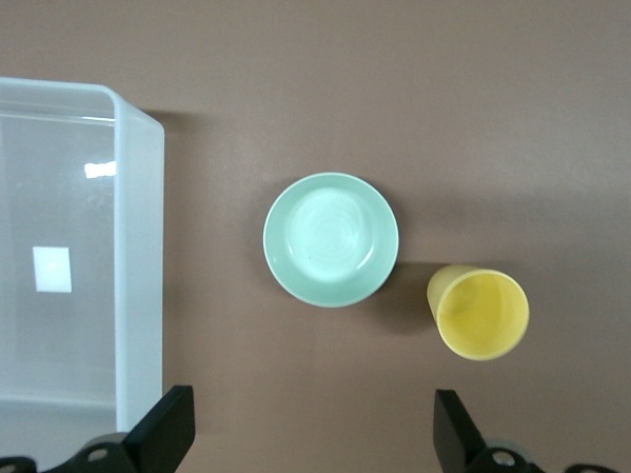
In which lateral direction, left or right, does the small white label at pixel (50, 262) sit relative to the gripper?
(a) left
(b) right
a
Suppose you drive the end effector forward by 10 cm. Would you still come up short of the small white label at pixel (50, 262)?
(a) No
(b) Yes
b
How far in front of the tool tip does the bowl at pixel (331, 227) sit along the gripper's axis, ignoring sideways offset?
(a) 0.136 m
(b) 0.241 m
b
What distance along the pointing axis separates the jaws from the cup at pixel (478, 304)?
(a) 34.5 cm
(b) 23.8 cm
b
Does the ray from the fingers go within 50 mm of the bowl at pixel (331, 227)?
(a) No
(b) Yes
a
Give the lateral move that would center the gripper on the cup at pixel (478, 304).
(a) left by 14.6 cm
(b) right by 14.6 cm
b
